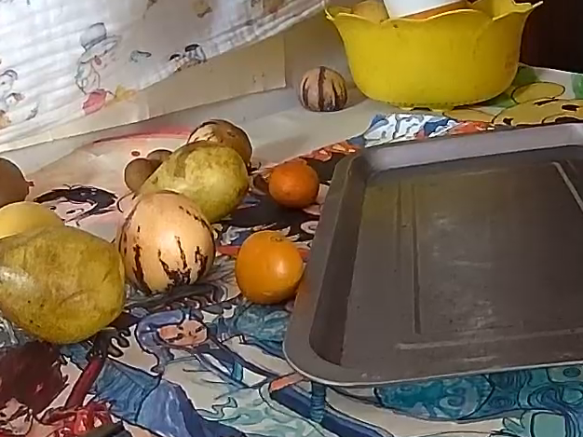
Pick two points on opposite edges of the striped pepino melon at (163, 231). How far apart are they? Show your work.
Actual span: about 4.9 cm
Endpoints: (152, 192), (178, 285)
Span in pixels = sqrt((178 - 152)^2 + (285 - 192)^2) = 97 px
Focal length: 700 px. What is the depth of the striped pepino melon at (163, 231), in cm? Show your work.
Distance = focal length * actual span / span in pixels = 700 * 4.9 / 97 = 35.4 cm
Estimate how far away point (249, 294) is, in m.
0.330
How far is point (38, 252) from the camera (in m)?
0.290
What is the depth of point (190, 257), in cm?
34.5
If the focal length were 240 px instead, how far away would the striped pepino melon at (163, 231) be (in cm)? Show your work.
Distance = focal length * actual span / span in pixels = 240 * 4.9 / 97 = 12.1 cm
